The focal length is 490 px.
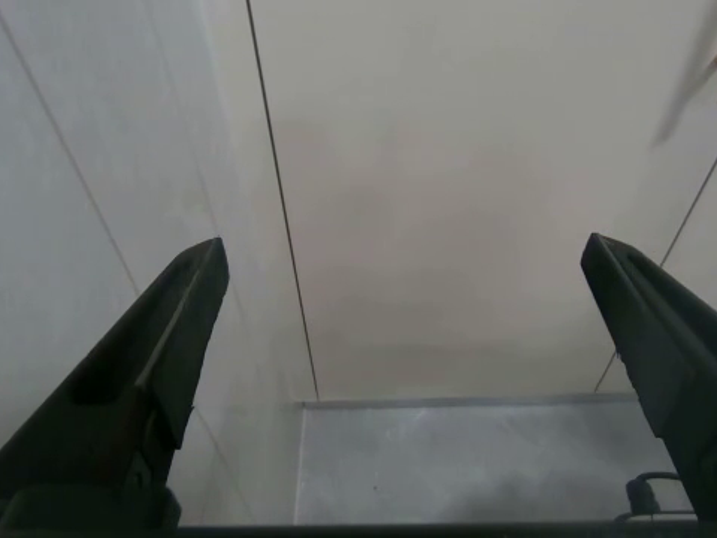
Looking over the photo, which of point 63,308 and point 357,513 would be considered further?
point 357,513

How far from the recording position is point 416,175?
1.430 feet

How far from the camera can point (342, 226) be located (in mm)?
480

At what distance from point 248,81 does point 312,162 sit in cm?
8.3

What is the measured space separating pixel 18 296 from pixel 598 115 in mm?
402

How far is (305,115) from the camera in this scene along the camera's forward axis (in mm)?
400

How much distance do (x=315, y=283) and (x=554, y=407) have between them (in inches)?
18.87

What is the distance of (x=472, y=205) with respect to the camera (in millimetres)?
457

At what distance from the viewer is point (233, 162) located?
436 mm

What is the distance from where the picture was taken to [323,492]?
0.697m

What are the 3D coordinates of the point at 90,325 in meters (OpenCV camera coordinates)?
(-0.111, 0.023, 0.202)

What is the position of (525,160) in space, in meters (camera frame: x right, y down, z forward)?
(0.145, -0.094, 0.421)

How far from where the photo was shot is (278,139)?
0.419 m

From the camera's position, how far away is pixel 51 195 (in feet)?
0.591

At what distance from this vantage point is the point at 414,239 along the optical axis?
0.489m

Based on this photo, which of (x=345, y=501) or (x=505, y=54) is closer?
(x=505, y=54)

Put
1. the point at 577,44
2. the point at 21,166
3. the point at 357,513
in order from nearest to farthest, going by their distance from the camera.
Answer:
the point at 21,166 < the point at 577,44 < the point at 357,513

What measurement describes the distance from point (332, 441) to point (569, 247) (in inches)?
18.07

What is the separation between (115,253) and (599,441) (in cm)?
75.3

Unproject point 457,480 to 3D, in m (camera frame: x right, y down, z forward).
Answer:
(0.146, 0.311, 0.703)

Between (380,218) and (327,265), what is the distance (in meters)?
0.083

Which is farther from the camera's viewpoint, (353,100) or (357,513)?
(357,513)

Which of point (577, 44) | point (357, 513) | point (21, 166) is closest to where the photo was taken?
point (21, 166)
